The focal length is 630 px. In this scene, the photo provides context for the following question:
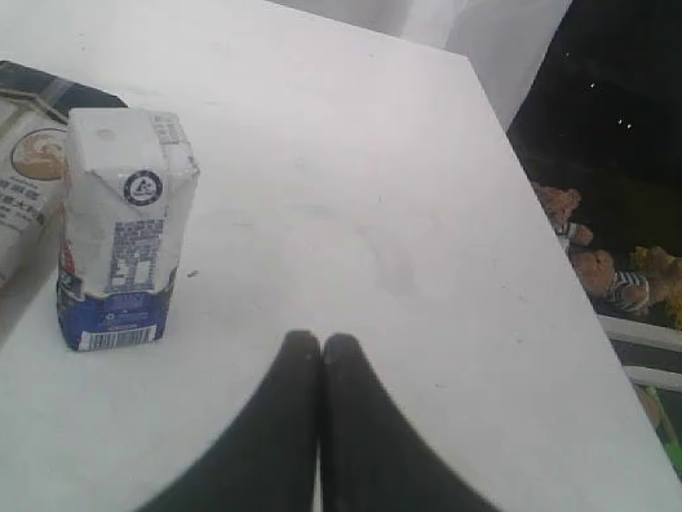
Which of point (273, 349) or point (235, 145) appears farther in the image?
point (235, 145)

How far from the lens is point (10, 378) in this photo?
27.1 cm

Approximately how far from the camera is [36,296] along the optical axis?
1.003 feet

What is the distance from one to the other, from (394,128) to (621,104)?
6.716 feet

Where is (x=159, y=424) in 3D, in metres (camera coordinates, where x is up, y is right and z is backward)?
(-0.072, -0.078, -0.277)

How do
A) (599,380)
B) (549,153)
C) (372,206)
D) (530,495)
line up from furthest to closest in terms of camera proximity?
(549,153) → (372,206) → (599,380) → (530,495)

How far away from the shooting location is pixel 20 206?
30.8 centimetres

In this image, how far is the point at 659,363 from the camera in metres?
1.525

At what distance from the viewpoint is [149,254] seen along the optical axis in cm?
26.1

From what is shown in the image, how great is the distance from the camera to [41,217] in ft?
1.029

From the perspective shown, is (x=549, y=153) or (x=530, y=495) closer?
(x=530, y=495)

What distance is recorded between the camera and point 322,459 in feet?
0.335

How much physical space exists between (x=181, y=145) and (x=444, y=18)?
1.963ft

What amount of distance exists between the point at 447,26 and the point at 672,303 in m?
1.115

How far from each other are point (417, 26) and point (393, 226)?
0.429 meters

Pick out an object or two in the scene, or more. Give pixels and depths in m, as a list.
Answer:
- carton (123, 228): 0.245 m

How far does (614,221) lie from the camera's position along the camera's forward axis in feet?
6.002

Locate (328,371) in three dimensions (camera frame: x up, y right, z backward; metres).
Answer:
(-0.018, -0.002, -0.101)
